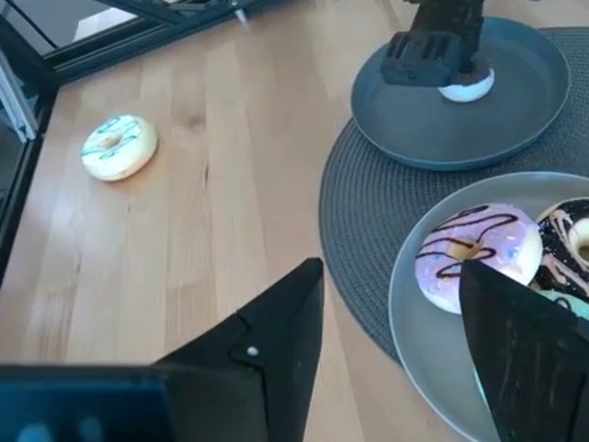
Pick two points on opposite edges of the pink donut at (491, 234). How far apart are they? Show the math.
Physical size ~ 8.1 cm
Opposite edges: (418, 280), (538, 229)
Size in the image = sqrt((538 - 418)**2 + (280 - 229)**2) = 130 px
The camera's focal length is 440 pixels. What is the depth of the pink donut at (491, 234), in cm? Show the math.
Distance = focal length * physical size / size in the image = 440 * 8.1 / 130 = 27.4 cm
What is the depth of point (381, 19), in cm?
52.8
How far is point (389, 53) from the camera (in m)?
0.327
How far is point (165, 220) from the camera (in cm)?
43.0
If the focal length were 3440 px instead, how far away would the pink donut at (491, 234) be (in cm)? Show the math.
Distance = focal length * physical size / size in the image = 3440 * 8.1 / 130 = 214.3 cm
